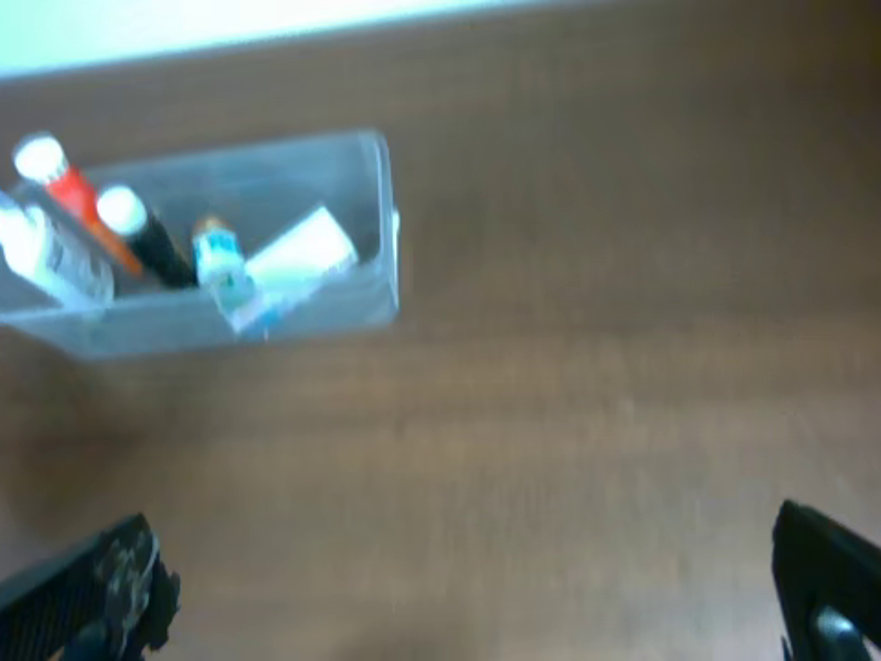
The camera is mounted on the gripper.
Prompt: How far does the small bottle near (125, 217) sit to either side of the jaws?
[A] 24 centimetres to the right [B] 24 centimetres to the left
Response: B

Prompt: Along the line the hand is pointing, how far ahead of the fingertips does the small bottle near (125, 217) lie?
[A] 61 centimetres [B] 164 centimetres [C] 100 centimetres [D] 37 centimetres
Response: D

